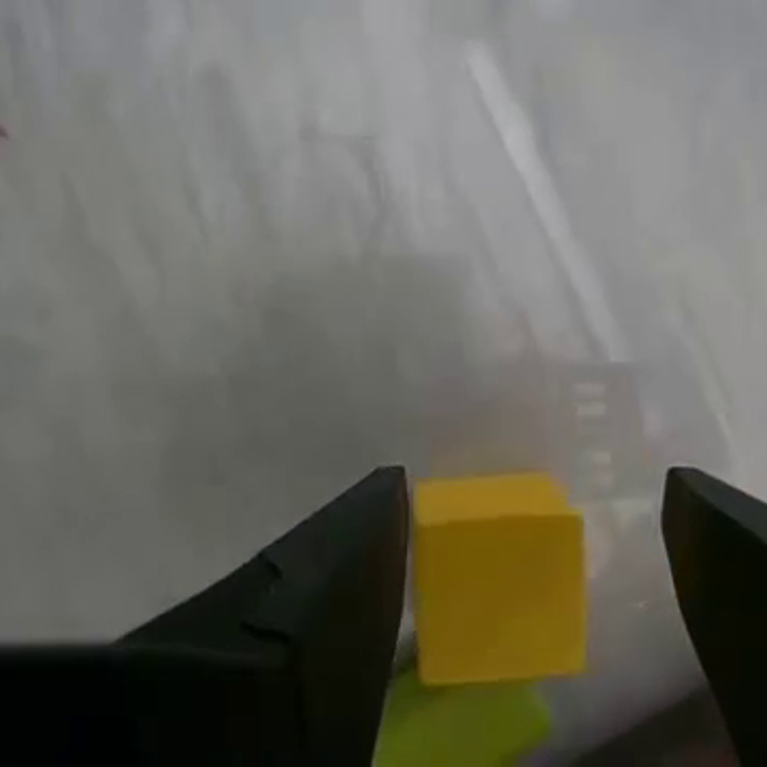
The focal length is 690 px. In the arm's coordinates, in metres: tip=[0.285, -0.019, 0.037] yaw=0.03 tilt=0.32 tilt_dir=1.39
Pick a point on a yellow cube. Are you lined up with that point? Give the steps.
Yellow cube: at (499, 576)
Going straight down, the gripper lands at: (506, 467)
Offset right in the image ≈ -0.004 m
Offset up in the image ≈ -0.017 m
Image right, in the arm's axes = (cos(yaw), sin(yaw)) = (cos(0.03), sin(0.03)) = (1.000, 0.030)
Image up, in the arm's axes = (-sin(yaw), cos(yaw)) = (-0.030, 1.000)
Move = offset right · image right + offset up · image up = -0.004 · (1.000, 0.030) + (-0.017) · (-0.030, 1.000) = (-0.003, -0.017) m
Target = tip + move = (0.285, -0.019) + (-0.003, -0.017) = (0.282, -0.036) m
Length of the move = √((-0.003)² + (-0.017)²) = 0.017 m
Lined up (within 0.02 m)? 0.017 < 0.02, so yes
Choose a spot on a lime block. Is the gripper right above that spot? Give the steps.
Lime block: at (459, 721)
Going straight down, the gripper lands at: (506, 467)
Offset right in the image ≈ -0.011 m
Offset up in the image ≈ -0.053 m
Image right, in the arm's axes = (cos(yaw), sin(yaw)) = (cos(0.03), sin(0.03)) = (1.000, 0.030)
Image up, in the arm's axes = (-sin(yaw), cos(yaw)) = (-0.030, 1.000)
Move = offset right · image right + offset up · image up = -0.011 · (1.000, 0.030) + (-0.053) · (-0.030, 1.000) = (-0.009, -0.053) m
Target = tip + move = (0.285, -0.019) + (-0.009, -0.053) = (0.276, -0.072) m
Length of the move = √((-0.009)² + (-0.053)²) = 0.054 m
Lined up (within 0.02 m)? 0.054 ≥ 0.02, so no
